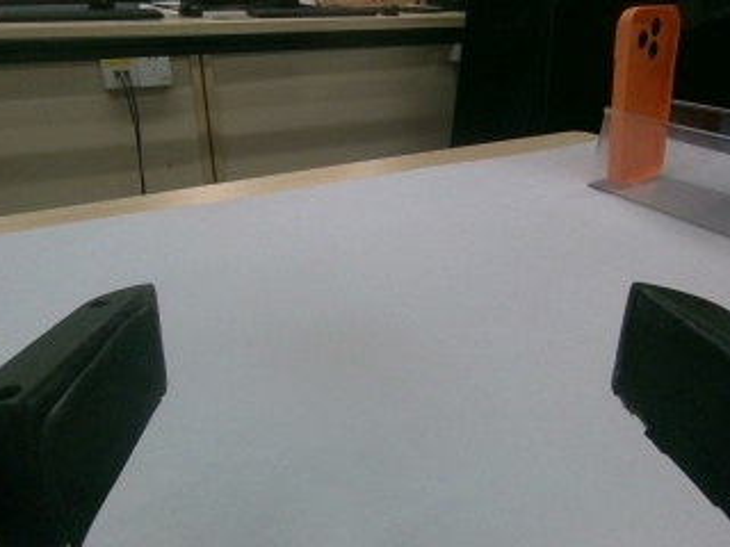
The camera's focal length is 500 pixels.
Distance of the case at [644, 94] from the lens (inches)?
About 18.3 inches.
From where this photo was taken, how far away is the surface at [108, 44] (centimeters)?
About 109.7 centimeters.
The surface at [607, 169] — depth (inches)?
About 18.5 inches.
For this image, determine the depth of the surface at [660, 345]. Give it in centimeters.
About 8.8 centimeters.
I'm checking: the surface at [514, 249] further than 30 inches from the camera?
No.
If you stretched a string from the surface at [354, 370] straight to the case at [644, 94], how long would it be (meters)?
About 0.401 meters.
